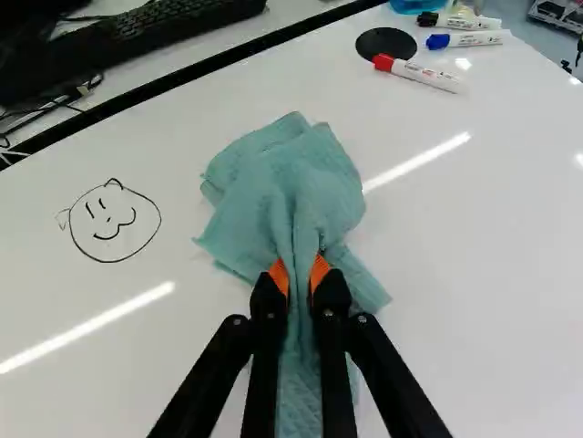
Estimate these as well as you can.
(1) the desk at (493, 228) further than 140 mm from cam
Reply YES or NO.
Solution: YES
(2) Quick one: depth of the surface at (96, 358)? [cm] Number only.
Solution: 19.1
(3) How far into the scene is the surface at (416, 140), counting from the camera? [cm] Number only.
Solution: 25.6
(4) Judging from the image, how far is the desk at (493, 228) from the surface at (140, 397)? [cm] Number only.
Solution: 35.7
